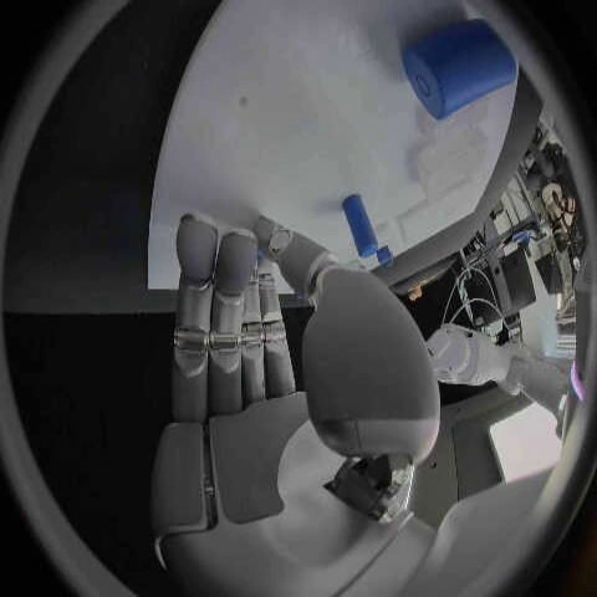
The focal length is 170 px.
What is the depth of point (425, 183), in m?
0.110
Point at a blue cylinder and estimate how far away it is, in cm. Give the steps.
Pixel: (363, 235)
Opposite edges: (350, 195), (370, 255)
Span in the image = sqrt((370 - 350)^2 + (255 - 195)^2) = 63 px
Physical span ≈ 4.1 cm
Distance = focal length * physical span / span in the image = 170 * 4.1 / 63 = 11.1 cm
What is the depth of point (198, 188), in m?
0.078
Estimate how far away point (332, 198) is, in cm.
12.7
